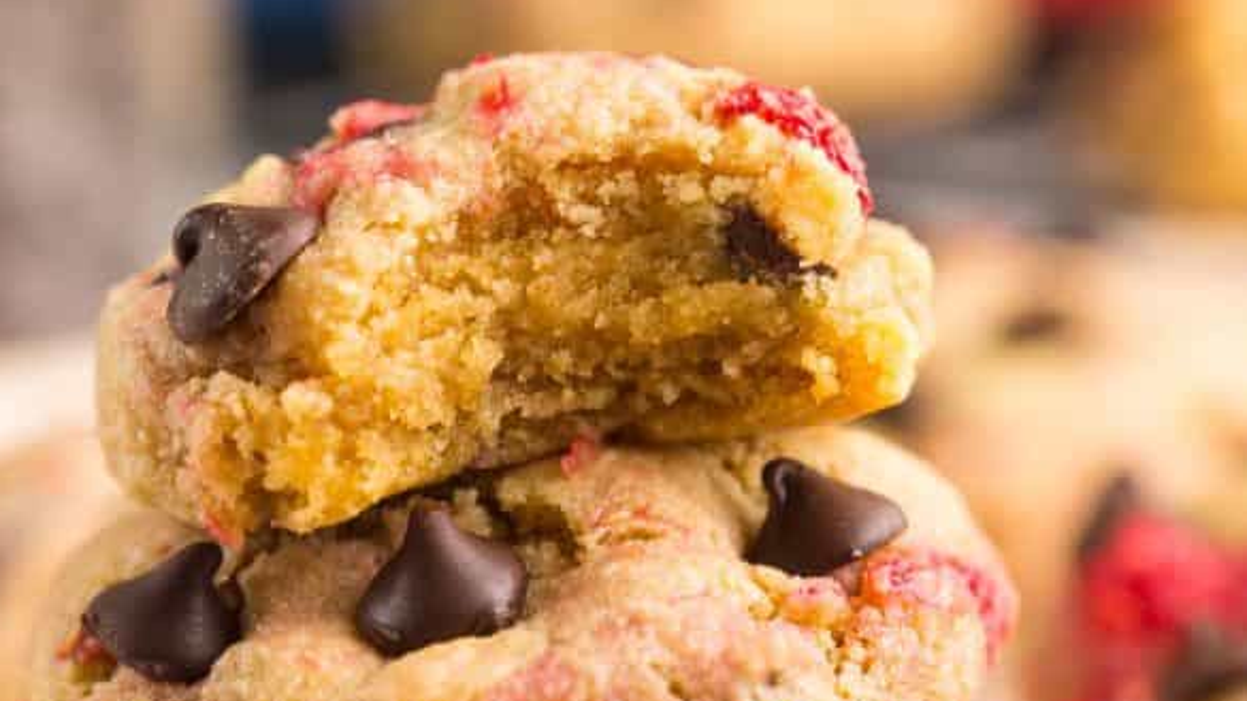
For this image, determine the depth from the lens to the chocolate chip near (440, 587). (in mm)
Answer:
approximately 250 millimetres
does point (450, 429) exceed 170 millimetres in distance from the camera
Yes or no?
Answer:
yes
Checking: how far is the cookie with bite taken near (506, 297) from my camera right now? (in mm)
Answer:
approximately 257 millimetres
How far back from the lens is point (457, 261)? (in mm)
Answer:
approximately 256 millimetres
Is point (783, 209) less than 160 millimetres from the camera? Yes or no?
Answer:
no
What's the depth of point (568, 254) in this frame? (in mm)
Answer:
approximately 257 millimetres
